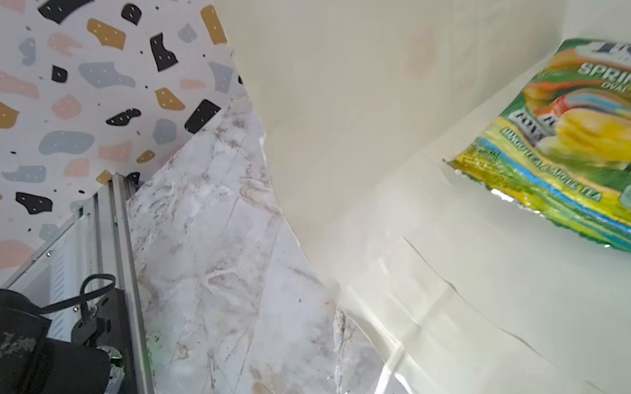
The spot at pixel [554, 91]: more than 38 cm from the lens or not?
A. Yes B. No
B
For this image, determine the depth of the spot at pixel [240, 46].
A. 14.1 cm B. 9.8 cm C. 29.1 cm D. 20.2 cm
A
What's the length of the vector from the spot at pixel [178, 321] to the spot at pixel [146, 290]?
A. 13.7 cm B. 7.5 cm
B
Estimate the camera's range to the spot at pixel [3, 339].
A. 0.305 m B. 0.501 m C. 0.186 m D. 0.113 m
A
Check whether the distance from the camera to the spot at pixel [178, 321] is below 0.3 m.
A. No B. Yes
A
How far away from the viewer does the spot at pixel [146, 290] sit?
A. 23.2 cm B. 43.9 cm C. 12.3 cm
B
